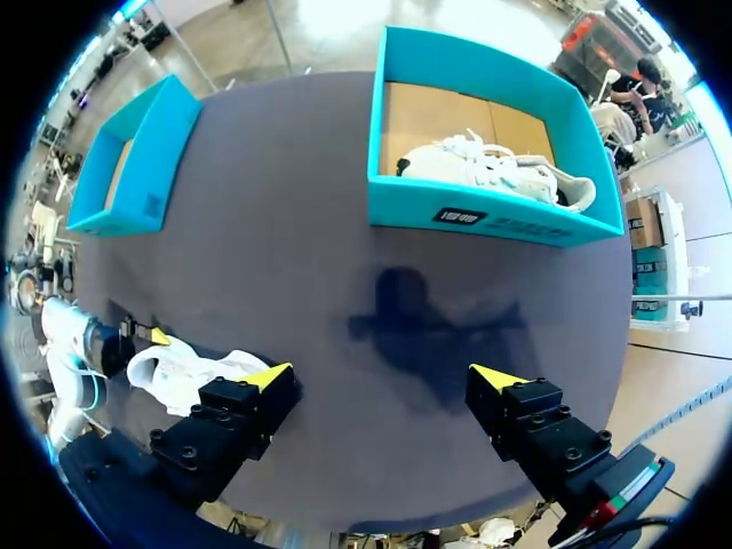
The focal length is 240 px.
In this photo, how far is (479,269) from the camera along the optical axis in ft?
1.114

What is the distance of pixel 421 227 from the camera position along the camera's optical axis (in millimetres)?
324

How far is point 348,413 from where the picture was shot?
1.051ft

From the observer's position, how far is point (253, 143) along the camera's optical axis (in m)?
0.327

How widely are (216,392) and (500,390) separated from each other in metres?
0.102

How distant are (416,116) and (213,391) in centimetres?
43.6

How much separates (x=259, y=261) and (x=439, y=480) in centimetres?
49.1

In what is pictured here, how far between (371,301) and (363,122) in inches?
11.49

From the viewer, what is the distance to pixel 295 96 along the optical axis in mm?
334

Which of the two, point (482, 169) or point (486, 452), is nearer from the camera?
point (482, 169)

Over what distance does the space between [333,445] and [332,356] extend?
0.158 meters

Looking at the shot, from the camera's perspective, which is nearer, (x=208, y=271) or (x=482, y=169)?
(x=482, y=169)

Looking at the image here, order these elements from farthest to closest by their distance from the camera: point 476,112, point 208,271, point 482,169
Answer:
point 476,112
point 208,271
point 482,169

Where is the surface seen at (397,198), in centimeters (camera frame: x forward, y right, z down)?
(22.9, 1.5, -8.2)

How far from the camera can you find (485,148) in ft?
0.812

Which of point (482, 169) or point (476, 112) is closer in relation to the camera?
point (482, 169)

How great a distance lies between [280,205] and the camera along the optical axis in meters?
0.326

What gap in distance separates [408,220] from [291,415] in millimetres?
337

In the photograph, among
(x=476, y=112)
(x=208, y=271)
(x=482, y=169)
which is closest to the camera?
(x=482, y=169)

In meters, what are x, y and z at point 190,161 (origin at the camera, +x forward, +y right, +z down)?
(0.318, -0.378, -0.236)

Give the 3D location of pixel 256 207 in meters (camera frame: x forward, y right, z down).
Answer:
(0.324, -0.193, -0.114)

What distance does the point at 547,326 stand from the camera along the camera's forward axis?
0.343 m

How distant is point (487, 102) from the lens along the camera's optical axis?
0.347 meters
